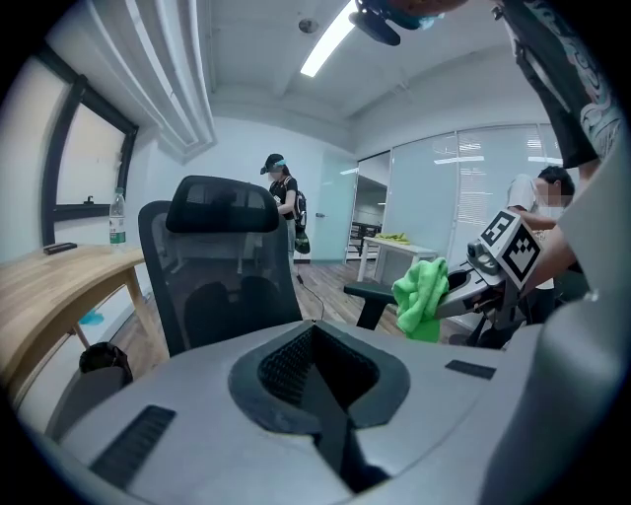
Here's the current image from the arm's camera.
Q: Quick one: point [279, 236] or point [406, 164], which is farther out from the camera? Use a full sentence.
A: When point [406, 164] and point [279, 236] are compared by camera distance, the farther is point [406, 164].
Q: I need to know: is the backrest nearer the camera than point [180, 296] is? (yes/no)
Answer "not visible" if you can't see it.
A: No.
Q: between point [318, 223] and point [419, 177] which is further from camera
Use a full sentence.
A: Seen from the camera, of point [318, 223] and point [419, 177] the further one is point [318, 223].
Q: Give a pixel on the cloth, and its distance along the optical axis in cm. Answer "not visible" if you can't see it.
A: [423, 297], 17.2 cm
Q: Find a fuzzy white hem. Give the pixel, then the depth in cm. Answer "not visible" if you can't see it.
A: not visible
